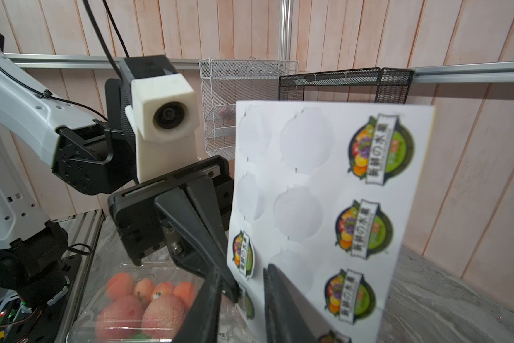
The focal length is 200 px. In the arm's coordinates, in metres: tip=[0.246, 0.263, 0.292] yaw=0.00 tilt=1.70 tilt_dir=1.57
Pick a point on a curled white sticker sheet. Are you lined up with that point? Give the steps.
Curled white sticker sheet: pixel (329, 163)
Spot straight below the gripper: (246, 313)
Gap right in the image: about 0.032 m
Gap up in the image: about -0.005 m (measured in the arm's xy plane; from this camera angle, the point appears above the landing spot)
Image right, in the arm's axes = (cos(yaw), sin(yaw)) = (cos(0.00), sin(0.00)) = (1.000, 0.000)
Image up, in the arm's axes = (-sin(yaw), cos(yaw)) = (0.000, 1.000)
Move = gap right * image right + gap up * image up = 0.032 * (1.000, 0.000) + (-0.005) * (0.000, 1.000) = (0.032, -0.005) m
Goal = tip + move = (0.246, 0.263) + (0.032, -0.005) = (0.278, 0.258) m
Distance to move = sqrt(0.032^2 + (-0.005)^2) = 0.032 m
Lined up (within 0.02 m)? 0.032 >= 0.02, so no
